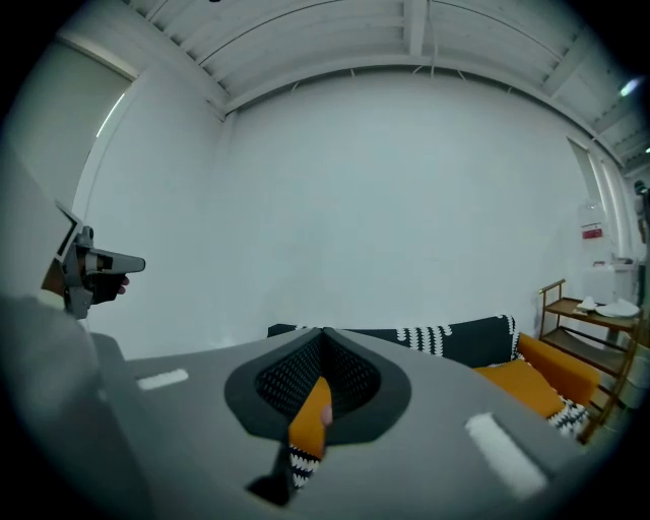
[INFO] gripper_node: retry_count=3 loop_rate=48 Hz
What's the depth to the sofa at x=458, y=340 (centimetres)? Round it.
around 59 centimeters
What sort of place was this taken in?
A white-walled room with exposed ceiling beams
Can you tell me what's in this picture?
A wide fisheye view past grey gripper parts shows a white-walled room with an orange and black seat with patterned fabric, and a wooden shelf cart holding white items at the right.
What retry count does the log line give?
The log line gives a retry count of 3.
Let me check the distance from the spot at x=222, y=182 to the sofa at x=458, y=340. [centimetres] Round it.
around 202 centimeters
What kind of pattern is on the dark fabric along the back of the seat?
White zigzag-like stripes on black
How far off is the spot at x=324, y=266 from whoever took this picture (centimetres)? Round it.
around 88 centimeters
How long would a straight line from the spot at x=324, y=266 to the spot at x=293, y=300 be (centimetres)? Round it.
around 29 centimeters
